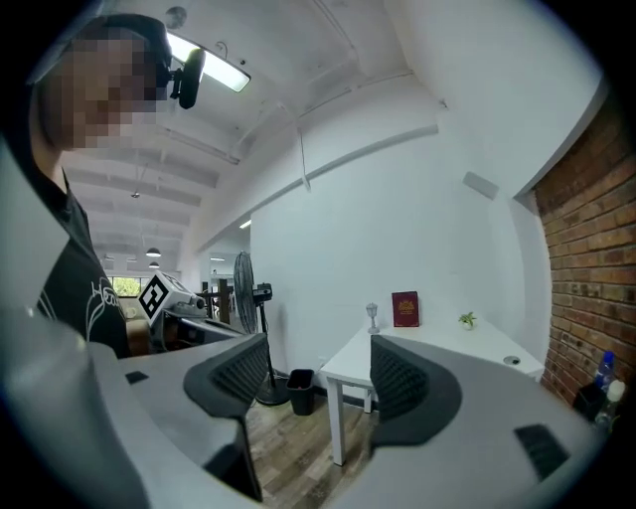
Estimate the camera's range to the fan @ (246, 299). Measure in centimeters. 113.5 centimeters
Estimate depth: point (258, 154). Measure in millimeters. 1944 millimeters
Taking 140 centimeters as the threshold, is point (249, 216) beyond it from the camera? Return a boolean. true
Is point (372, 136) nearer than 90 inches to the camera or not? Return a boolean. true
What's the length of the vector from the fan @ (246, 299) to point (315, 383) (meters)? 1.009 meters
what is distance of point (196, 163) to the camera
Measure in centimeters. 218.6 centimeters
